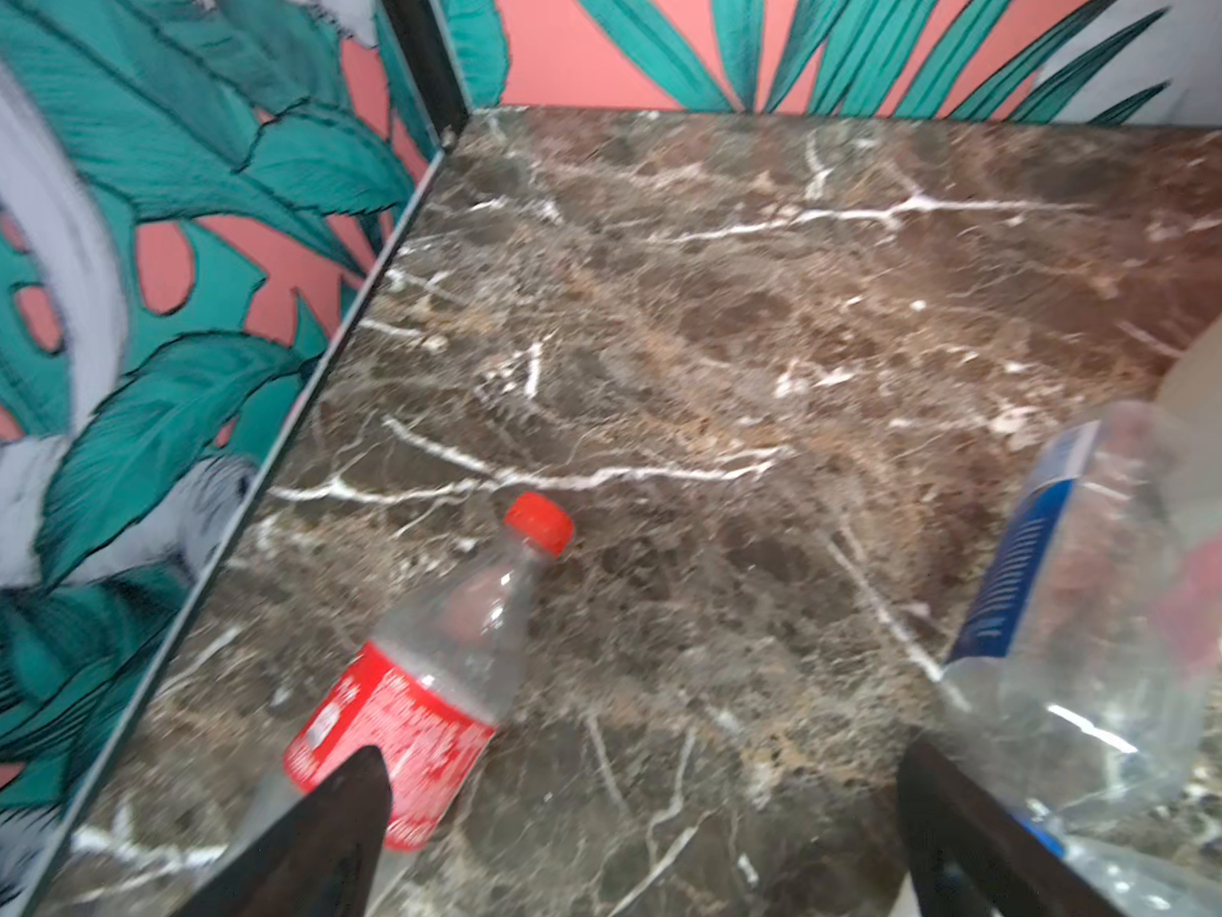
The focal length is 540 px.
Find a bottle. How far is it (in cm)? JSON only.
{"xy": [420, 698], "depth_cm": 19.2}
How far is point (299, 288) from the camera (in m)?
0.385
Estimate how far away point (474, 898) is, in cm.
21.3
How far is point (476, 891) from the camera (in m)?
0.214
